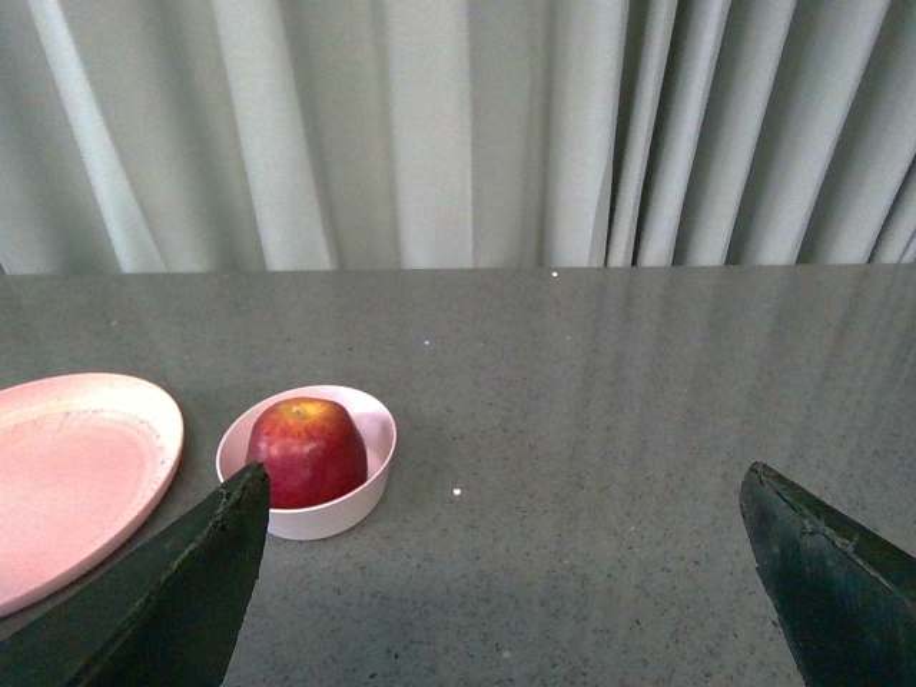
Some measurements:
The up/down offset of the bowl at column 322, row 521 from the tool axis, in the gripper's frame, is 199 mm down.
The bowl has a depth from the camera of 353 mm.
Projected onto the approach axis, the distance from the fingertips to the apple comes to 197 mm.
